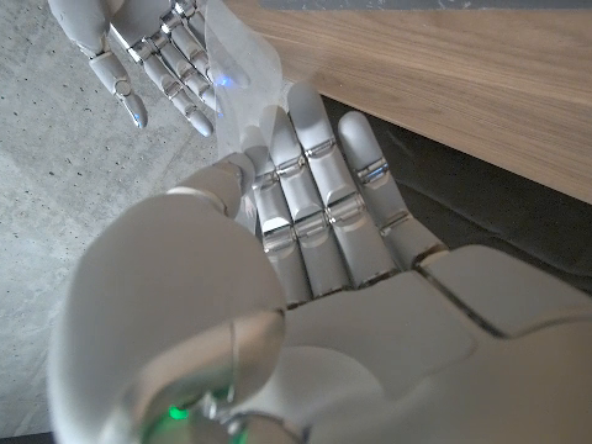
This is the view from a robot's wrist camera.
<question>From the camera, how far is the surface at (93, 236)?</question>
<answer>It's about 82.8 centimeters away.</answer>
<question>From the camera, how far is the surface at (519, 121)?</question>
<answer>It's about 32.1 centimeters away.</answer>
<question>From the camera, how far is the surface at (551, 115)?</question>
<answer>It's about 28.3 centimeters away.</answer>
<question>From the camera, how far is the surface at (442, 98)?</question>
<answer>It's about 39.0 centimeters away.</answer>
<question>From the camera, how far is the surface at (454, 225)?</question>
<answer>It's about 45.0 centimeters away.</answer>
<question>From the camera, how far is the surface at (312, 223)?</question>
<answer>It's about 11.6 centimeters away.</answer>
